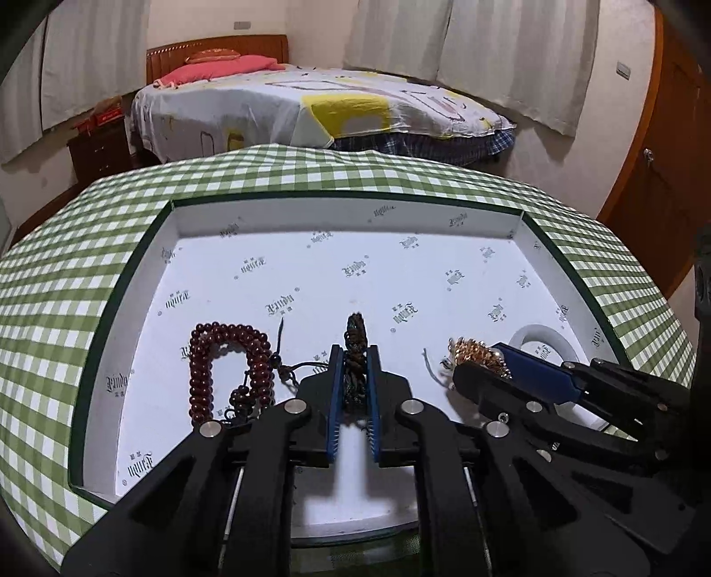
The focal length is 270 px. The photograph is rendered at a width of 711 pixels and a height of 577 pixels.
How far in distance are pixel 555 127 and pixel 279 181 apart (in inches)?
59.84

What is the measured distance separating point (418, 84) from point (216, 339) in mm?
1679

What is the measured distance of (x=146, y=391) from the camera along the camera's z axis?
106mm

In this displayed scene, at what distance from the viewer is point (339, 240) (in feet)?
0.68

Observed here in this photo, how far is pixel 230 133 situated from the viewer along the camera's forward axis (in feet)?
1.65

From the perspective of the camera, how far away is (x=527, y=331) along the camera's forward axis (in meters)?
0.16

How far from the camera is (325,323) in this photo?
15.5cm

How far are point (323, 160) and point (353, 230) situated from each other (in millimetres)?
189

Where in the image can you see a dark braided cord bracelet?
[356, 337]

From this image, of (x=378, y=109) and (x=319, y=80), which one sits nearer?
(x=378, y=109)

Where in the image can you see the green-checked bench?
(53,275)

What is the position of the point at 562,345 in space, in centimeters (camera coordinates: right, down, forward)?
(14.9, 4.3, 15.3)

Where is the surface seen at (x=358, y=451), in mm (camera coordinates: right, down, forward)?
(1, 75, 108)

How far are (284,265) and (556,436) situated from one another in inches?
7.03

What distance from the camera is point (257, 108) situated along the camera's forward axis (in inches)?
16.38

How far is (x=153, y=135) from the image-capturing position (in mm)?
968

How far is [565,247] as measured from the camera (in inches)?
10.69

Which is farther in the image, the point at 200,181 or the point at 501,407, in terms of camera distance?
the point at 200,181

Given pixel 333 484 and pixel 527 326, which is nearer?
pixel 333 484
